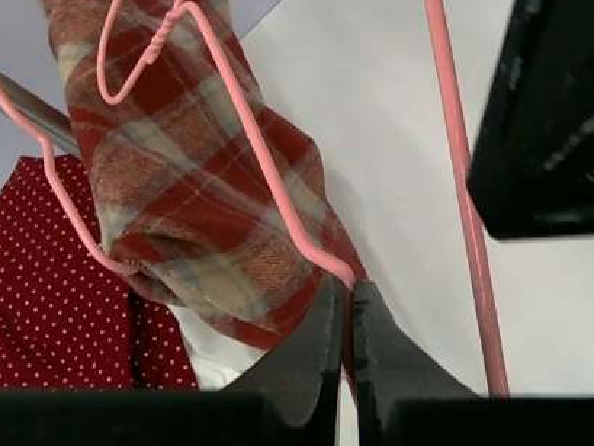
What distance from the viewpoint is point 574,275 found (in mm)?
457

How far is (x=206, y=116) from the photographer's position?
0.373m

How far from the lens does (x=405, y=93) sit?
62.0cm

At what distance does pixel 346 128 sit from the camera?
650mm

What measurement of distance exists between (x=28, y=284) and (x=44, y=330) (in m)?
0.048

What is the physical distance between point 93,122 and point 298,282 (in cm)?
14.2

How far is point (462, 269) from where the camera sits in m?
0.514

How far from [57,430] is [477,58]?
2.019 feet

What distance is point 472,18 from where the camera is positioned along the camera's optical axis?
1.988 ft

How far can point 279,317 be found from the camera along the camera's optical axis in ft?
1.010

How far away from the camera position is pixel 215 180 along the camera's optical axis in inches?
13.52

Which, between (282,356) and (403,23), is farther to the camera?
(403,23)

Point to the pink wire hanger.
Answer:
(458, 160)

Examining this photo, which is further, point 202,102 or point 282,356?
point 202,102

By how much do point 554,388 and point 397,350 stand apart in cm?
40.8

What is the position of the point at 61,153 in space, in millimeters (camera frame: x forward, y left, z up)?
(651, 255, 76)

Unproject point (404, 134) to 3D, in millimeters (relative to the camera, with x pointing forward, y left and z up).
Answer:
(603, -117, 96)

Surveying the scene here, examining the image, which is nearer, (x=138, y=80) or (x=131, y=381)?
(x=138, y=80)
